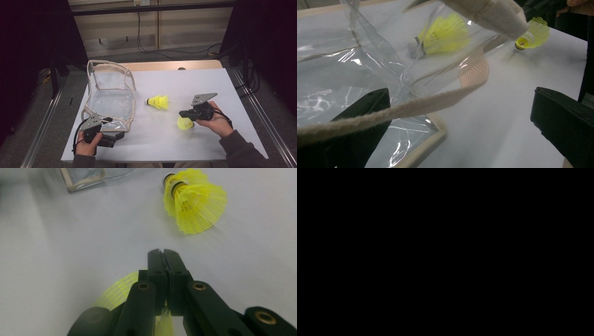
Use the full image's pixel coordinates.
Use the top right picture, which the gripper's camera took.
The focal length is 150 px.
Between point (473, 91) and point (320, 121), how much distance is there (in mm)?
194

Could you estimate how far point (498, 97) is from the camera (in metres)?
0.237

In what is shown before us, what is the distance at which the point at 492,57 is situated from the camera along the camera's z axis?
31.8cm

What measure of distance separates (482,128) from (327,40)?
0.311 m

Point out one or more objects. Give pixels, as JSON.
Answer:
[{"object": "beige strap", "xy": [413, 106]}]

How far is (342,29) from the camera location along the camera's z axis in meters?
0.313

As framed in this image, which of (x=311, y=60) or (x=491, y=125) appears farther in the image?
(x=311, y=60)

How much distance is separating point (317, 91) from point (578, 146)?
258 millimetres

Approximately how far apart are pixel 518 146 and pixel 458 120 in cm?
7.8

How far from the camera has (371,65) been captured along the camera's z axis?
0.247m

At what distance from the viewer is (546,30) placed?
29.4 cm

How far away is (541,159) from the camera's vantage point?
0.176 m

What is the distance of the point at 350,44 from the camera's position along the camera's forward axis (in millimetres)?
278

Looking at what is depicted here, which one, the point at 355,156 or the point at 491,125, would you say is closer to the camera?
the point at 355,156

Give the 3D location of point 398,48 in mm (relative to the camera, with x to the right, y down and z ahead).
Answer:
(-92, -69, 293)

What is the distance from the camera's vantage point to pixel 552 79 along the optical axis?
11.58 inches

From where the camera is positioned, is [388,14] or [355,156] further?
[388,14]

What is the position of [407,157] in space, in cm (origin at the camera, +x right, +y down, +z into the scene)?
(-3.7, 7.0, 14.5)
